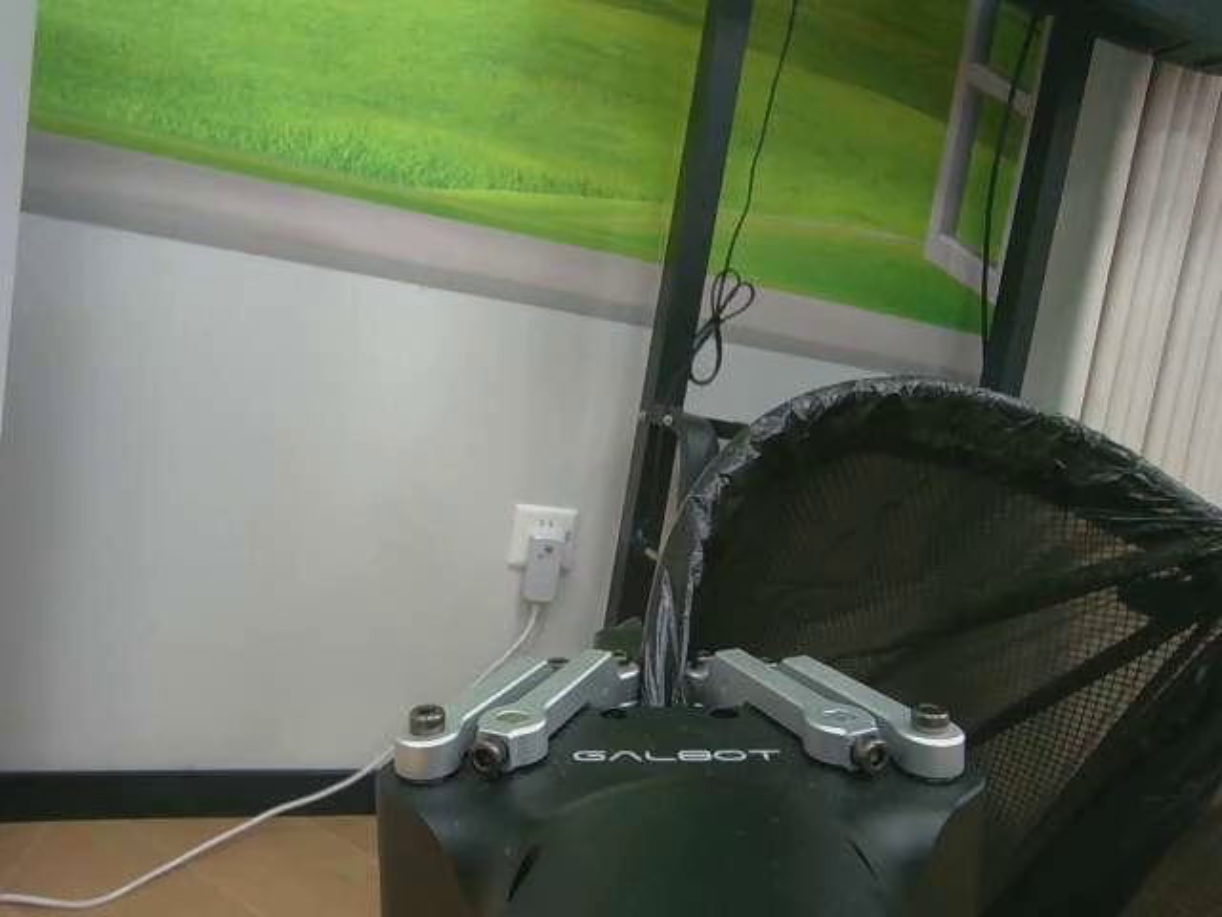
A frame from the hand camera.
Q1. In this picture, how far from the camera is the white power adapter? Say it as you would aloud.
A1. Ninety-nine centimetres.

